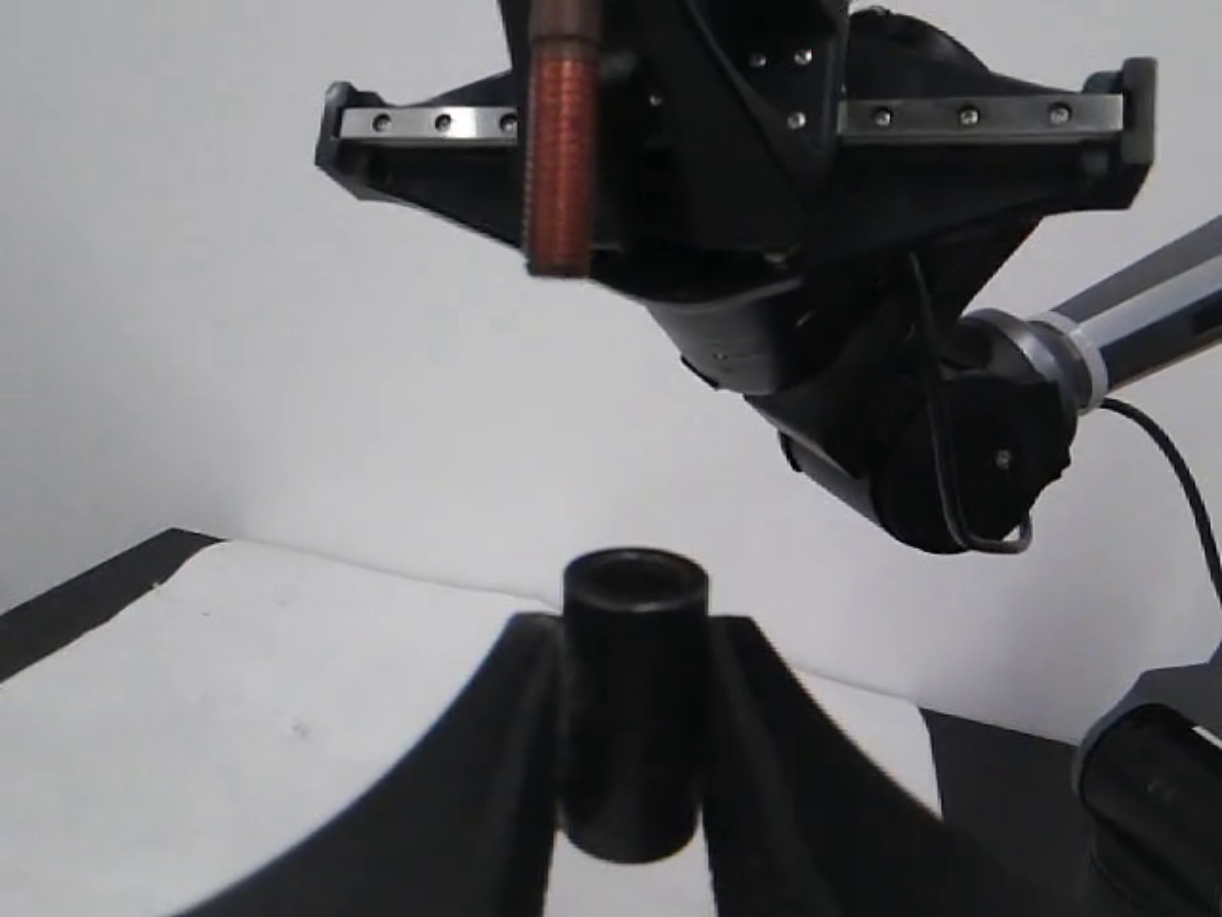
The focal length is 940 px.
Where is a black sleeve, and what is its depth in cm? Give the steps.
Pixel: (634, 765)
Edge pixels: (636, 549), (636, 862)
Apparent span = 862 − 549 = 313 px
Real span ≈ 3.4 cm
Distance = focal length × real span ÷ apparent span = 940 × 3.4 ÷ 313 = 10.2 cm
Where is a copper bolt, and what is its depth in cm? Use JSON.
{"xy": [564, 144], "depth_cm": 12.2}
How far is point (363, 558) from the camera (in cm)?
79.6
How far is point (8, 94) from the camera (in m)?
0.704
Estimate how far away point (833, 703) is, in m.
0.717
